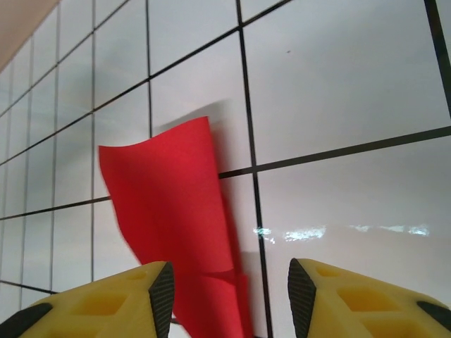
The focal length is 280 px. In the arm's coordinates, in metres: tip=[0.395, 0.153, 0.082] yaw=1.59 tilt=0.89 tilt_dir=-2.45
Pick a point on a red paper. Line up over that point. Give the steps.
Red paper: at (169, 211)
Where the gripper would land: (311, 254)
Error right in the picture ≈ -0.101 m
Error up in the picture ≈ 0.027 m
Picture right, in the arm's axes = (cos(yaw), sin(yaw)) = (cos(1.59), sin(1.59)) = (-0.019, 1.000)
Picture up, in the arm's axes = (-sin(yaw), cos(yaw)) = (-1.000, -0.019)
Move = error right × picture right + error up × picture up = -0.101 × (-0.019, 1.000) + 0.027 × (-1.000, -0.019) = (-0.025, -0.102) m
Target = tip + move = (0.395, 0.153) + (-0.025, -0.102) = (0.370, 0.051) m
Length of the move = √((-0.025)² + (-0.102)²) = 0.105 m
Already lined up (within 0.02 m)? 0.105 ≥ 0.02, so no
